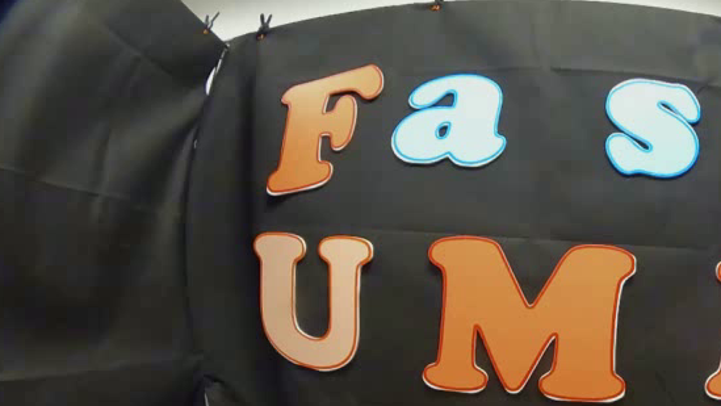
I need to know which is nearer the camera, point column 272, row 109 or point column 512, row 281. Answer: The closer one is point column 512, row 281.
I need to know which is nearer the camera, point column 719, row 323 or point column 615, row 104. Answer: The closer one is point column 719, row 323.
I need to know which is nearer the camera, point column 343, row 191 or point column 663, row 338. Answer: The closer one is point column 663, row 338.
